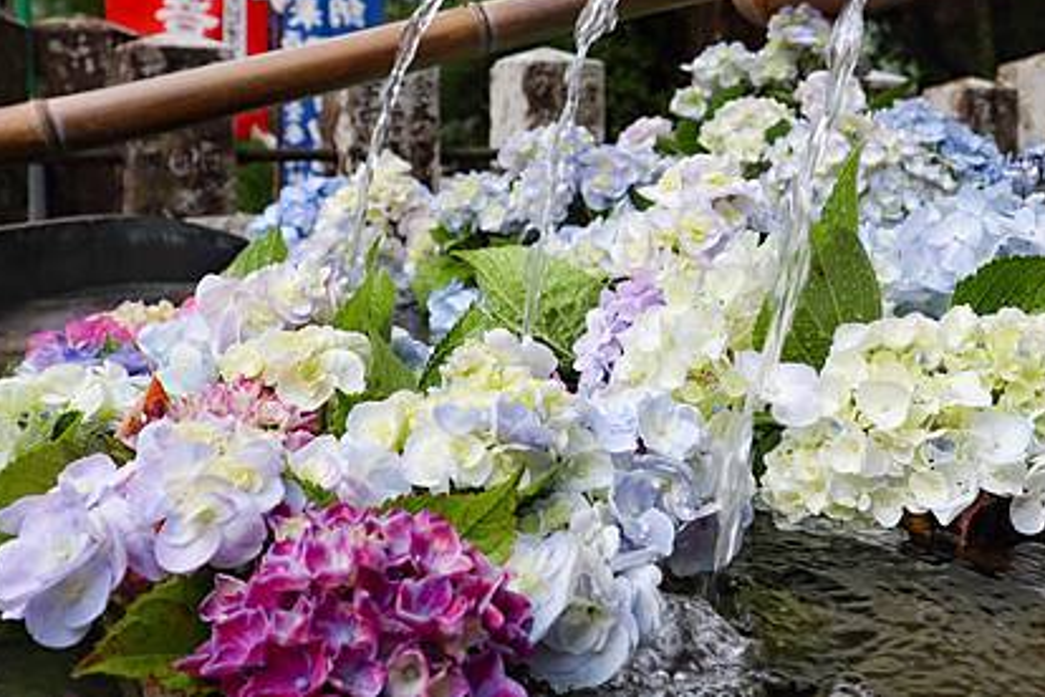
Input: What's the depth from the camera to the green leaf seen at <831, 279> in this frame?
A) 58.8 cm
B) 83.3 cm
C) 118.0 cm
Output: C) 118.0 cm
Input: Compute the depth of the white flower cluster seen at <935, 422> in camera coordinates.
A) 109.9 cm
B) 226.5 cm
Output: A) 109.9 cm
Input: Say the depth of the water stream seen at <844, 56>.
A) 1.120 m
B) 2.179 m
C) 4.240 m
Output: A) 1.120 m
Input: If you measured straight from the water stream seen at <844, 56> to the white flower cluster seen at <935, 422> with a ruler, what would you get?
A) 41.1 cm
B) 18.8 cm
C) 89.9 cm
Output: B) 18.8 cm
